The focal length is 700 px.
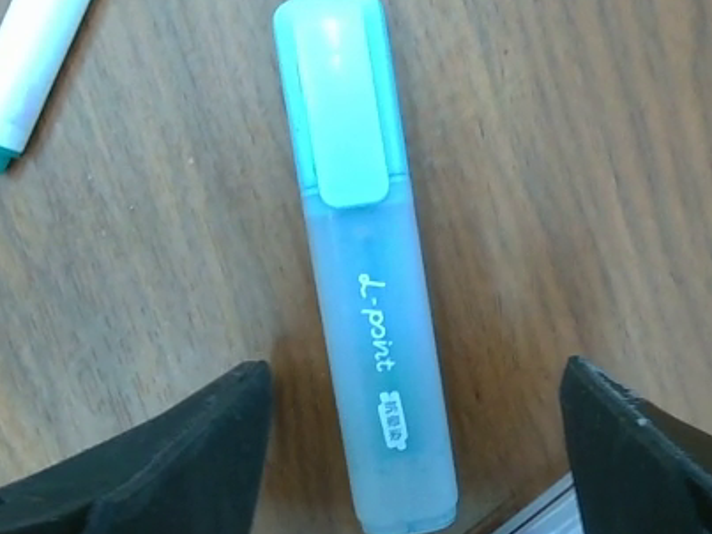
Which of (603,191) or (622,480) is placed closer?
(622,480)

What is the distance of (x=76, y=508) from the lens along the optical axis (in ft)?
0.241

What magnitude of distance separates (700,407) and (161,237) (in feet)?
0.439

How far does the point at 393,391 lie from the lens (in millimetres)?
148

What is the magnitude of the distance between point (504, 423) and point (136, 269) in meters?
0.092

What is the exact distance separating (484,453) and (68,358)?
0.099 meters

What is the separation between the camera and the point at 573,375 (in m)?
0.135

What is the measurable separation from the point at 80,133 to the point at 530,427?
0.403 feet

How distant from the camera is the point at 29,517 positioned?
2.74 inches

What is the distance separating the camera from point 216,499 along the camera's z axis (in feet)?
0.369

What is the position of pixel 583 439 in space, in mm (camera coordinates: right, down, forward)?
(42, 32, 123)

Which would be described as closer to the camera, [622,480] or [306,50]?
[622,480]

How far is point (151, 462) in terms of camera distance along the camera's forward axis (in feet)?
0.302

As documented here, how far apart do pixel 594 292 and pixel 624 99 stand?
45 millimetres

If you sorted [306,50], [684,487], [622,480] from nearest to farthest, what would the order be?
[684,487] < [622,480] < [306,50]

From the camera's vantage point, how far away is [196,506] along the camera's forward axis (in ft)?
0.337

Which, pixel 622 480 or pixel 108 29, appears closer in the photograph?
pixel 622 480

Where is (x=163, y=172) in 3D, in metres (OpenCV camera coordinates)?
(-0.043, -0.021, 0.161)

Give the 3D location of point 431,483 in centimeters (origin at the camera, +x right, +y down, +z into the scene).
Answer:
(1.7, 4.8, 15.0)

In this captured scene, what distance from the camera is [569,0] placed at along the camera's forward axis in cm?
15.6

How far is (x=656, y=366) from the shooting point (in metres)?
0.161

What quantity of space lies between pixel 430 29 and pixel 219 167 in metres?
0.057

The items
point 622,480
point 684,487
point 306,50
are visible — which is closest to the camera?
point 684,487
